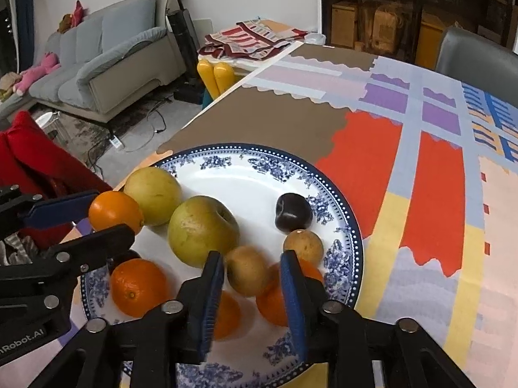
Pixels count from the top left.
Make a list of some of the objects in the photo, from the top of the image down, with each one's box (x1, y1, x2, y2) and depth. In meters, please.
1. cardboard box: [330, 2, 359, 48], 0.937 m
2. cardboard box: [415, 11, 446, 69], 0.721 m
3. green pear: [124, 166, 182, 226], 0.185 m
4. green pear: [168, 195, 239, 268], 0.154 m

